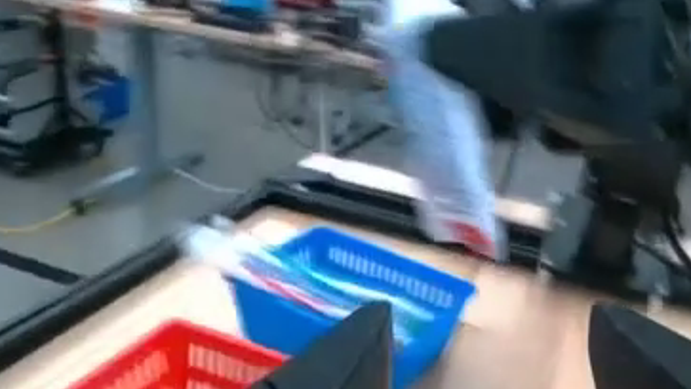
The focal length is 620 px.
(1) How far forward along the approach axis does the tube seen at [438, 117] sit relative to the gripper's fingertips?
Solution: 3.5 inches
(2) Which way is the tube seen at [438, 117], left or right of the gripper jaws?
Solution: left
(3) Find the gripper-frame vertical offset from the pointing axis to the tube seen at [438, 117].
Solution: up by 0.9 inches
